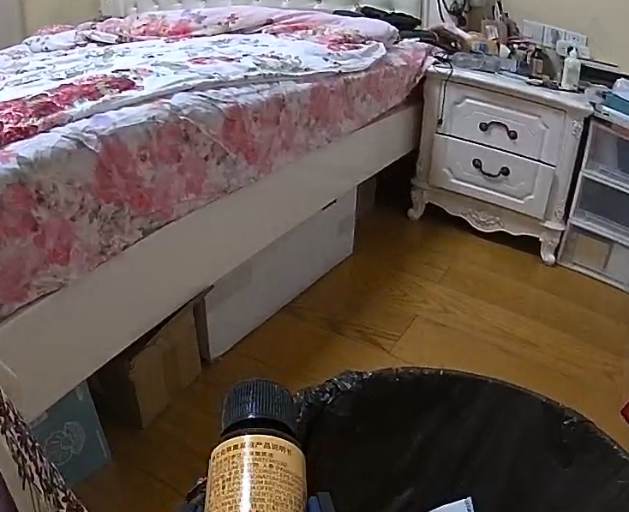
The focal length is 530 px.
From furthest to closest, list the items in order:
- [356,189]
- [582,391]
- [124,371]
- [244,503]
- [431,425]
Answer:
[356,189]
[582,391]
[124,371]
[431,425]
[244,503]

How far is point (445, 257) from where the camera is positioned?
1.639 m

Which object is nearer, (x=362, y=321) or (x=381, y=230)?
(x=362, y=321)

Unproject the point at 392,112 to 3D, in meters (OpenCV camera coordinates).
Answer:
(0.232, -0.429, 1.512)

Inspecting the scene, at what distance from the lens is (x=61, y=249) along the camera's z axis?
25.23 inches

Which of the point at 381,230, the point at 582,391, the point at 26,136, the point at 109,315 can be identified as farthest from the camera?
the point at 381,230

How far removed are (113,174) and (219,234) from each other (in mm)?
294

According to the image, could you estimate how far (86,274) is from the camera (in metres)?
0.691

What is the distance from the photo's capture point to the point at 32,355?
2.089ft

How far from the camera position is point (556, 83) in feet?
5.231

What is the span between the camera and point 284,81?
3.423 feet

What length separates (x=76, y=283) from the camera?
683 millimetres

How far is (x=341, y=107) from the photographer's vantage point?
1.224 m

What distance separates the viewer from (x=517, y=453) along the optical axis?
292 millimetres

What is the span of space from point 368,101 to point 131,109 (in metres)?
0.758

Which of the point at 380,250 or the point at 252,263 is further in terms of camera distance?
the point at 380,250

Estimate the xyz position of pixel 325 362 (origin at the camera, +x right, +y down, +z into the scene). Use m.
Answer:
(0.025, 0.238, 1.169)

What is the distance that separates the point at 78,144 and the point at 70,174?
4.3cm

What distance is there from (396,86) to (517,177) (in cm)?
47.9

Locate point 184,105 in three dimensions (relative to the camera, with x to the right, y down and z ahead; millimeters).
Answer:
(-197, -247, 804)

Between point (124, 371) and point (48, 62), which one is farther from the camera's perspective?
point (48, 62)

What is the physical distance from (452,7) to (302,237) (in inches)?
46.26

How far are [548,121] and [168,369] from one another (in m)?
1.307
